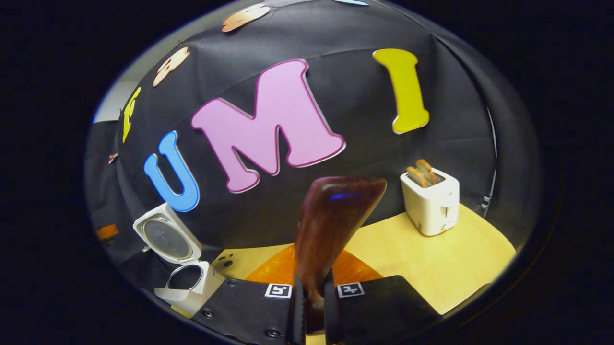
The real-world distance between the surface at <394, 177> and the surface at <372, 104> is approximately 10.4 in.
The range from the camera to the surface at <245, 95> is 12.5 in.
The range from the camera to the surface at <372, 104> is 13.1 in.
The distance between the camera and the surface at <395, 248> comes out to 13.9 in.
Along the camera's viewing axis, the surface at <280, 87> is 12.2 in out.
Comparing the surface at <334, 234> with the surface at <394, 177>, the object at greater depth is the surface at <394, 177>.
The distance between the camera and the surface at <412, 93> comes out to 12.0 in.
